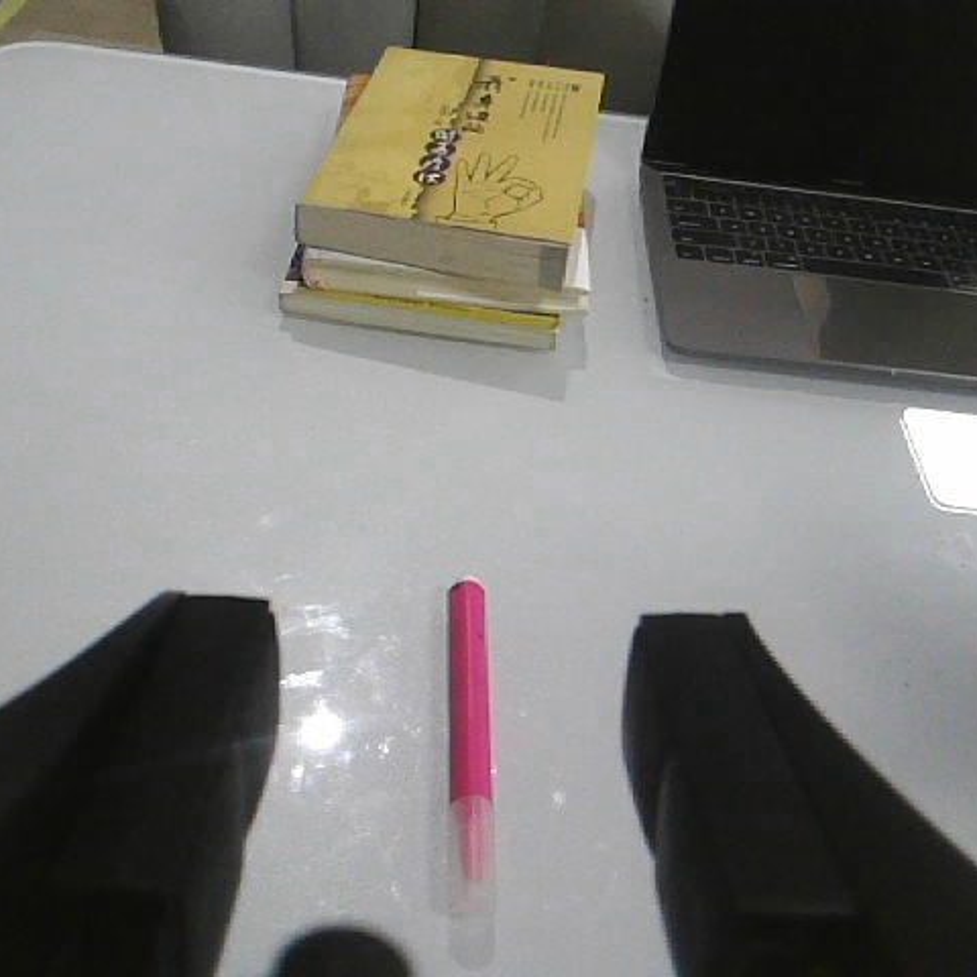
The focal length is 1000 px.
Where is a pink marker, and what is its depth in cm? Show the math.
Pixel: (471, 680)
Edge pixels: (466, 579), (473, 912)
Size in the image = √((473 - 466)² + (912 - 579)²) = 333 px
Actual size ≈ 12.4 cm
Distance = focal length · actual size / size in the image = 1000 · 12.4 / 333 = 37.2 cm
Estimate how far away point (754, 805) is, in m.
0.082
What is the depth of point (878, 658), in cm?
42.5
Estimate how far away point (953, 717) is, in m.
0.408
